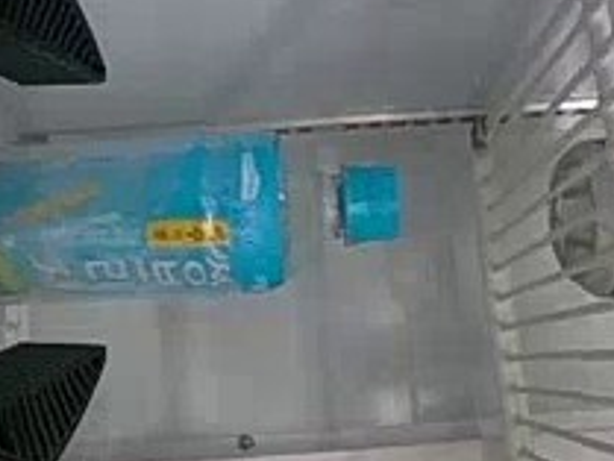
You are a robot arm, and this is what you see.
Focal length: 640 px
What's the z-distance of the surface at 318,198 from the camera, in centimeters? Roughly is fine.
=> 41 centimeters
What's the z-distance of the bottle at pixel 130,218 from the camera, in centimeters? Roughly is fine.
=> 22 centimeters
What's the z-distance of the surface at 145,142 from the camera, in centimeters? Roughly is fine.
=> 24 centimeters
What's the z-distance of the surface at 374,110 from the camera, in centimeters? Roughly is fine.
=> 37 centimeters
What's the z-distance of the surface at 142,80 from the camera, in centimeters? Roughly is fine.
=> 31 centimeters
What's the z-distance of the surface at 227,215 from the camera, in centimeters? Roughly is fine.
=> 22 centimeters
